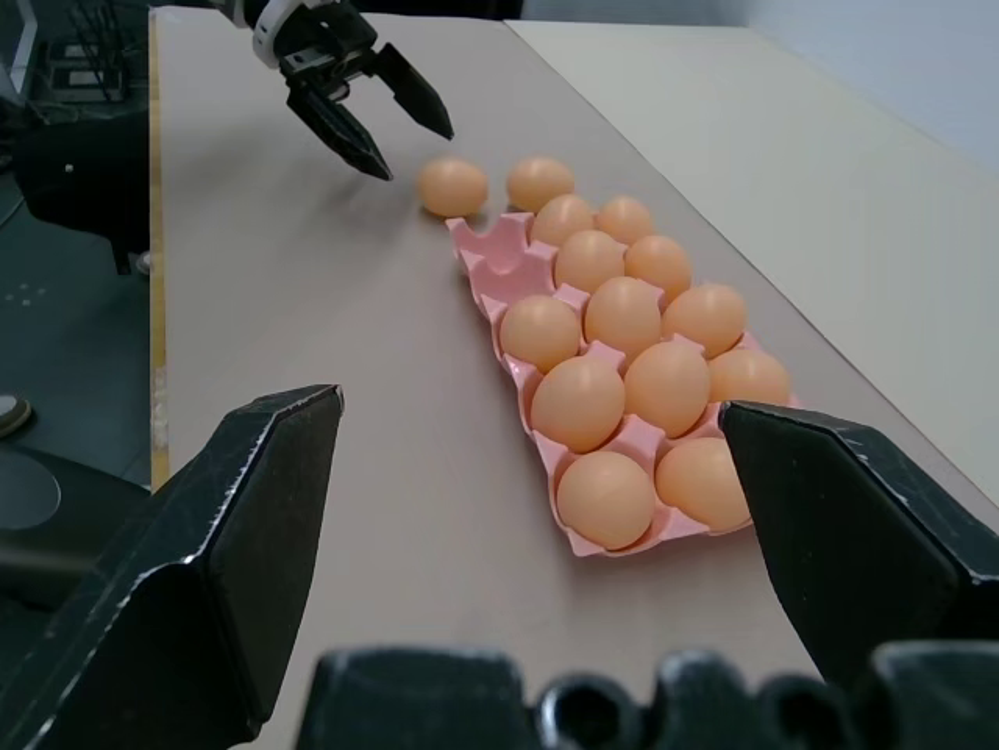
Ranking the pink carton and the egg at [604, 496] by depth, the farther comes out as the pink carton.
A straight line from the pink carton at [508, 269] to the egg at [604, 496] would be 17.5cm long.
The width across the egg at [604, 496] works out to 3.9cm.
